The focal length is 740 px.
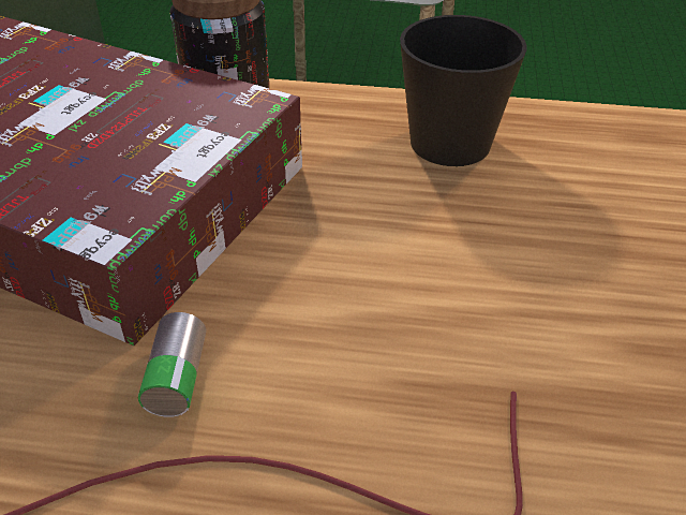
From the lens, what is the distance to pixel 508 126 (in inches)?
23.05

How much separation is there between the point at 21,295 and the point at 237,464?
179 mm

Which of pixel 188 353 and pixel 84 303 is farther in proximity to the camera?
pixel 84 303

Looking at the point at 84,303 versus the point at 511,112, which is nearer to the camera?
the point at 84,303

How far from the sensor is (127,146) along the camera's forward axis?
17.92 inches

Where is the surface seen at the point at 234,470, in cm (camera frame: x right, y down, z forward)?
(-5.3, 10.3, 35.6)

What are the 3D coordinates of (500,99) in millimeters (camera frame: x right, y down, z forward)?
(108, -109, 507)

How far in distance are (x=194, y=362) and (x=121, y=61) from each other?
0.862 feet

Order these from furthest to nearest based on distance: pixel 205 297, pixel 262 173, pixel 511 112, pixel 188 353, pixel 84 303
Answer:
pixel 511 112
pixel 262 173
pixel 205 297
pixel 84 303
pixel 188 353

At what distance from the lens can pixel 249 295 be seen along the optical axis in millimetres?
444

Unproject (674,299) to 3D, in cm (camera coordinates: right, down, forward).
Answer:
(20.0, 2.5, 44.4)

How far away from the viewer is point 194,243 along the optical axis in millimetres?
437

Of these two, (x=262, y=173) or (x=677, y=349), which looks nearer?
(x=677, y=349)

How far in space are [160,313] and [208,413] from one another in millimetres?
76

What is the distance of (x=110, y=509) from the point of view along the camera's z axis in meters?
0.34

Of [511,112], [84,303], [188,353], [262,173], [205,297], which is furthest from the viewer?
[511,112]

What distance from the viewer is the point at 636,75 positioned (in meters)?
2.08

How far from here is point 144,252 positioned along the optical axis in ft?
1.29

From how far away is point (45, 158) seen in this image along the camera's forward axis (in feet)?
1.46

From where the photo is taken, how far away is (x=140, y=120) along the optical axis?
0.48m

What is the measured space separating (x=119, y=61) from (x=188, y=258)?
18.8 cm

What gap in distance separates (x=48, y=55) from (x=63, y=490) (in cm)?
33.6

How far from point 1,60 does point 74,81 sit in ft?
0.22
